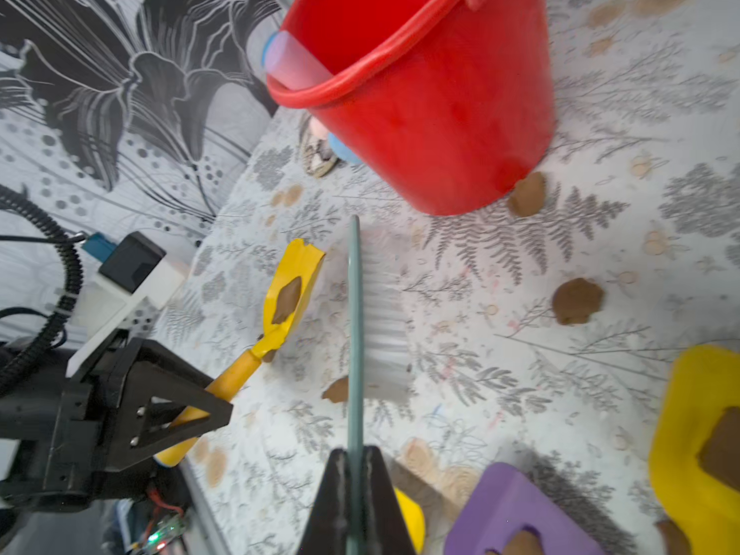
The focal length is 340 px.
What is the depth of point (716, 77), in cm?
23.8
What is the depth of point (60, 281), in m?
0.594
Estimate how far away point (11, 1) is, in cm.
47.2
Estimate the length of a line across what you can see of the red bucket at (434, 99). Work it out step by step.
Actual size: about 20.5 cm
Opposite edges: (271, 94), (552, 94)
Apparent size = 552 - 271 = 281 px
